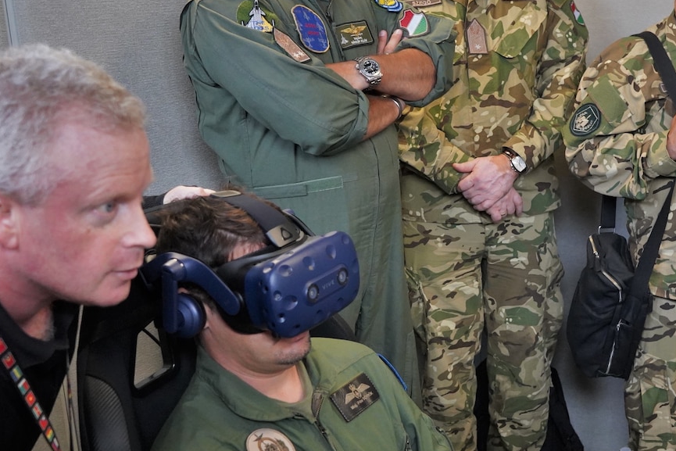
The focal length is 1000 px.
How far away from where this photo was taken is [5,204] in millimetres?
1089

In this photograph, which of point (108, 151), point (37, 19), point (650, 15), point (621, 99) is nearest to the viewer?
point (108, 151)

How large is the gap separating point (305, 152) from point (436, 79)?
1.40ft

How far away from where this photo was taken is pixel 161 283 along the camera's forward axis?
1.36 m

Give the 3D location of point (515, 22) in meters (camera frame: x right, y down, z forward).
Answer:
(0.48, -0.54, 2.65)

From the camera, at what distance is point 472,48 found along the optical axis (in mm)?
2656

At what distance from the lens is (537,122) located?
2627mm

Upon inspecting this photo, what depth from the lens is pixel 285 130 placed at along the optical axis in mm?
2156

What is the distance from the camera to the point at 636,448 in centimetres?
257

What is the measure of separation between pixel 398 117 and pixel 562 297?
920 millimetres

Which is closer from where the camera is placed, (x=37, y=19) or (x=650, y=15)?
(x=37, y=19)

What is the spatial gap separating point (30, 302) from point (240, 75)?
103 cm

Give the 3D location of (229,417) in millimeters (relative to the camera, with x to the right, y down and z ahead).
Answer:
(-155, 277, 1450)

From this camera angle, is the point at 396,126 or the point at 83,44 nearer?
the point at 83,44

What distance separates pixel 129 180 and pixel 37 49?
0.65 ft

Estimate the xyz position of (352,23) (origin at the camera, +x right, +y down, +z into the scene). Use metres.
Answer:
(0.04, -0.48, 2.41)

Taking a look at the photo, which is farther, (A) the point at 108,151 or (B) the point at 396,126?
(B) the point at 396,126

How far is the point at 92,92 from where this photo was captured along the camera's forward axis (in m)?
1.11

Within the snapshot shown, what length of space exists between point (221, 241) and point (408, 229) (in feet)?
4.19

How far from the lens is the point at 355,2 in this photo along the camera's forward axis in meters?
2.44

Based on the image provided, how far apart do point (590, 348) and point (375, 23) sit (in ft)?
3.26

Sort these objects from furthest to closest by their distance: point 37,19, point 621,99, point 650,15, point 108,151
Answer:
point 650,15, point 621,99, point 37,19, point 108,151

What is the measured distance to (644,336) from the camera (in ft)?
8.12
